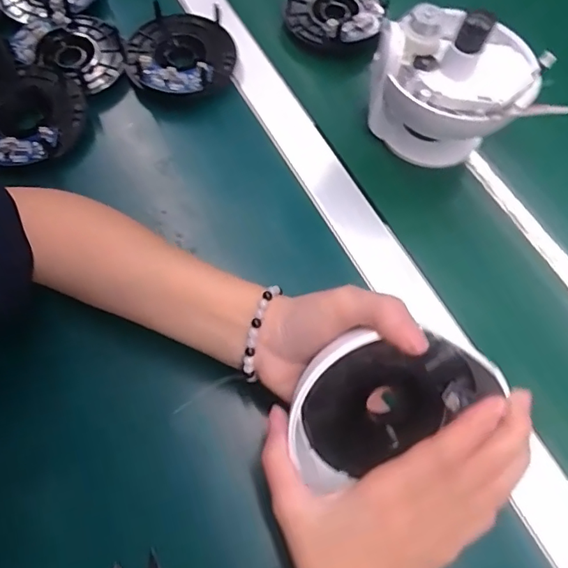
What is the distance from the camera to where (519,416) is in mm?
261

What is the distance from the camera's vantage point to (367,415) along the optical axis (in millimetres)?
308

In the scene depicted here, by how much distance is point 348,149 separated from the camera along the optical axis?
539 millimetres

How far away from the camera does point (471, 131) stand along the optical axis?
376 millimetres

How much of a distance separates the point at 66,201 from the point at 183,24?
9.52 inches

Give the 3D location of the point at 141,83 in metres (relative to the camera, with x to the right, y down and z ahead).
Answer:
(-0.129, -0.180, 0.425)

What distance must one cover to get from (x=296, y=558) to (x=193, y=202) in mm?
260

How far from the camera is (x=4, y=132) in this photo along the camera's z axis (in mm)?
398

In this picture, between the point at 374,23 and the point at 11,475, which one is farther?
the point at 374,23

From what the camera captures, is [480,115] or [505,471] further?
[480,115]

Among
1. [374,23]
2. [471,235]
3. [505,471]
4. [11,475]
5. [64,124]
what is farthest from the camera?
[471,235]

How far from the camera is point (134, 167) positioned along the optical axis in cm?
41.8

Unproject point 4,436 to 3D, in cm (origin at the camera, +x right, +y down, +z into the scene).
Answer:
(-19.2, 10.4, 33.9)

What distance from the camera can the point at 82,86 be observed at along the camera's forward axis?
1.396 ft

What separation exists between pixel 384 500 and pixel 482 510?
0.055 meters

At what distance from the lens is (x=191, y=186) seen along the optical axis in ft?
1.332

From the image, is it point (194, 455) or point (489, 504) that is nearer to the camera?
point (489, 504)

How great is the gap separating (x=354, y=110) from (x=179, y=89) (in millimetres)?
187

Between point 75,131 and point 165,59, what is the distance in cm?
11.0

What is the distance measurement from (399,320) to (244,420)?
6.10 inches

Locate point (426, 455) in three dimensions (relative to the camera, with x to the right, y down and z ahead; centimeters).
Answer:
(7.0, 8.3, 25.6)

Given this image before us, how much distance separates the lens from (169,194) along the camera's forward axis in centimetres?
40.4

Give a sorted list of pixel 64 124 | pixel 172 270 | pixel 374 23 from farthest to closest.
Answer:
1. pixel 374 23
2. pixel 64 124
3. pixel 172 270
